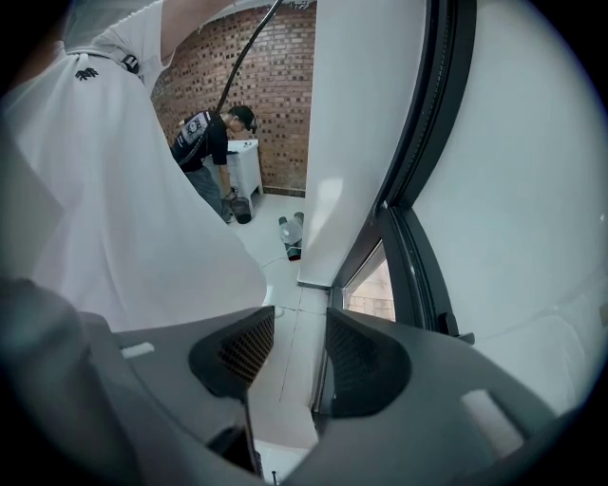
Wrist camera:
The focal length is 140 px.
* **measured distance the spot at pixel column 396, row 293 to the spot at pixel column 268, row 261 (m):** 1.10
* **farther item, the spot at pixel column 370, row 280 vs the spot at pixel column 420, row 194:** spot at pixel column 370, row 280
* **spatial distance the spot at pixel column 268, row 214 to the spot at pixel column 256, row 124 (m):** 0.99
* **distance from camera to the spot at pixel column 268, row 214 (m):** 1.64
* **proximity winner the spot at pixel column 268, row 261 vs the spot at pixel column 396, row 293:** spot at pixel column 396, row 293
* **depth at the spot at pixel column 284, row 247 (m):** 1.35
